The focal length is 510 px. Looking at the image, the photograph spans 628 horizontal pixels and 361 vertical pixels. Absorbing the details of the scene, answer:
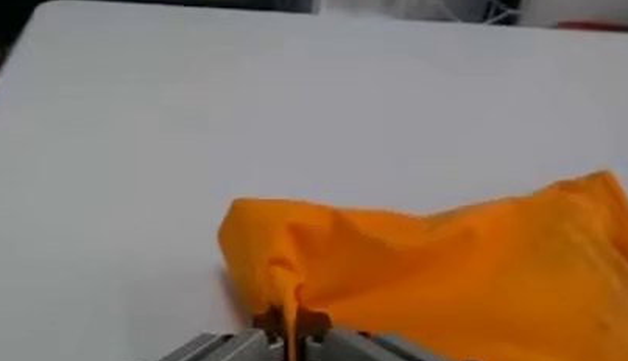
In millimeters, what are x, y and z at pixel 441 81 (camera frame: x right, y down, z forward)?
(120, -94, 505)

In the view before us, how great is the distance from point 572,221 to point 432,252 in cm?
9.3

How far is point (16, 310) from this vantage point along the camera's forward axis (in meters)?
0.231

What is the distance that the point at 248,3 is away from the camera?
1.585 metres

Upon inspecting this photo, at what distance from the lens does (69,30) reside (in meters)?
0.474

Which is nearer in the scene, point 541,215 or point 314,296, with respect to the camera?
point 314,296

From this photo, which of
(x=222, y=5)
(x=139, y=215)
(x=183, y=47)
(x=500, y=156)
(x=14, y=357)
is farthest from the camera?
(x=222, y=5)

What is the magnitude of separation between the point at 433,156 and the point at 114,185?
0.232 metres

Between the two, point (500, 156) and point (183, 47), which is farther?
point (183, 47)

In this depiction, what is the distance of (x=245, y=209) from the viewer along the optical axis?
261mm

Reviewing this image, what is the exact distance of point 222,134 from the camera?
0.376 meters

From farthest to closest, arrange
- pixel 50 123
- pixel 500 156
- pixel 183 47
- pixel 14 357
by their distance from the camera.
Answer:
pixel 183 47 > pixel 500 156 > pixel 50 123 > pixel 14 357

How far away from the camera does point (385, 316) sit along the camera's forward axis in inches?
10.43

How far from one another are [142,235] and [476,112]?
1.026ft

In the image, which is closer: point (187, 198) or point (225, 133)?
point (187, 198)

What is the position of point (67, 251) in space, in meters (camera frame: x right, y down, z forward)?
(-0.134, 0.038, 0.265)

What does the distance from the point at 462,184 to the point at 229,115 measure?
0.591 ft

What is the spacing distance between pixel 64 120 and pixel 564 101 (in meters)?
0.445

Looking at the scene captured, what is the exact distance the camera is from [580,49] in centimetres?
62.8

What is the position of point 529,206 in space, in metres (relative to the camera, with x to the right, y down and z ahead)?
(0.126, 0.015, 0.314)

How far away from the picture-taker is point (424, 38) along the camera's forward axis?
58.7cm

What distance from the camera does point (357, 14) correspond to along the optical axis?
163.3 centimetres

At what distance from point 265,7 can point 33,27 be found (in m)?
1.217
